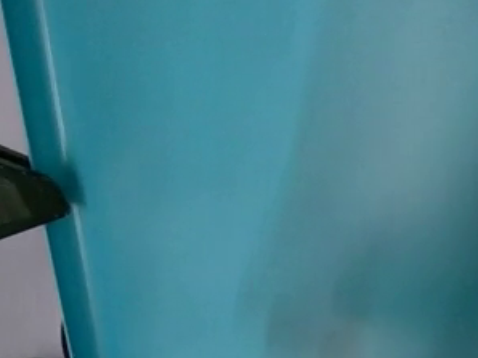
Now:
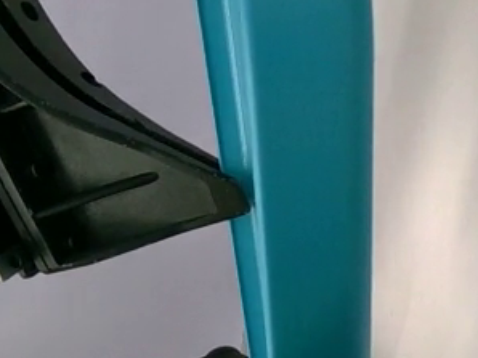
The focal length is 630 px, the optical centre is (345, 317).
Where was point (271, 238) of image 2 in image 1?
moved
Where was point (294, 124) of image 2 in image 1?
moved
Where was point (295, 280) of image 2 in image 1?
moved
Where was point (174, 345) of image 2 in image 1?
out of view
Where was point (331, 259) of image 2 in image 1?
moved
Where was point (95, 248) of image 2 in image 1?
moved
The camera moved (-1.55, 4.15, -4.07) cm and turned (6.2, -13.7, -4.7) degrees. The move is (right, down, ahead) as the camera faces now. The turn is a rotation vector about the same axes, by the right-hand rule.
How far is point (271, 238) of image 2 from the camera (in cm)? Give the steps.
In image 1: it moved, so can't triangulate
Depth ~ 6.3 cm
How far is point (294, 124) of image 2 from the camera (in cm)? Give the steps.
In image 1: it moved, so can't triangulate
Depth ~ 5.8 cm
